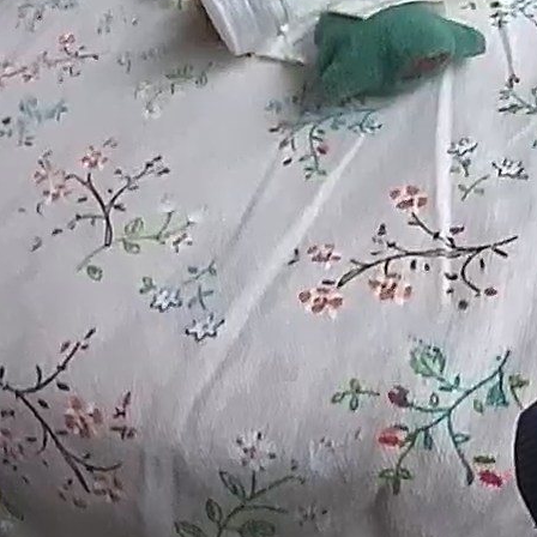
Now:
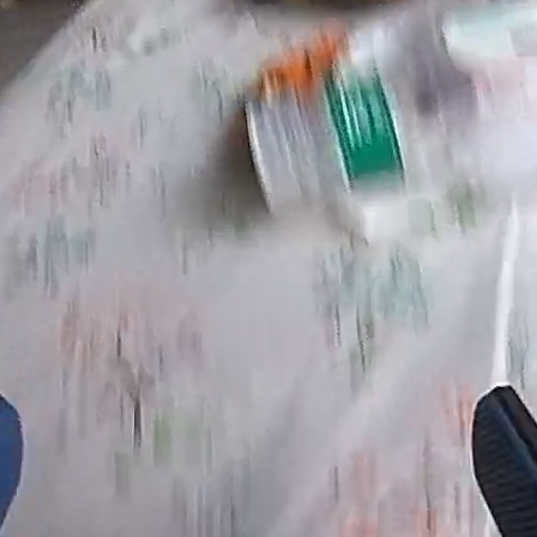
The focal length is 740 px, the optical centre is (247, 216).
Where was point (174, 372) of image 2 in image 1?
[141, 188]
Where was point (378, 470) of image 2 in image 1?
[336, 244]
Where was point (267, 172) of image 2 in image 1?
[224, 25]
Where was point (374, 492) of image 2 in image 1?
[334, 261]
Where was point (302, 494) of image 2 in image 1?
[265, 269]
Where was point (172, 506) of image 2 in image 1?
[141, 292]
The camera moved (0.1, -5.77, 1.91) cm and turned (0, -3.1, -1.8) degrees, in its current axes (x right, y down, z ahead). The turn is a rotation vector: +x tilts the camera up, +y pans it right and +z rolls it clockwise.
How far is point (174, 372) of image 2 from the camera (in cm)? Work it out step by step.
Match in image 1: (141, 188)
Lens distortion: small
Without the rotation = (141, 188) rotated by (0, 3.1, 1.8) degrees = (183, 186)
Parallax in y = 186 - 372 = -186 px
Pixels from centre = 186 - 216 = -30 px
Depth = (focal length * move down - pixels from centre * move ahead) / parallax = (740 * (-5.77) - (-30) * 1.91) / (-186) = (-4269.8 - (-57.3)) / (-186) = -4212.5 / (-186) = 22.6 cm
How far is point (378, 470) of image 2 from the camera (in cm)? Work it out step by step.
Match in image 1: (336, 244)
Lens distortion: too large to triangulate
Estimated depth: about 18.3 cm
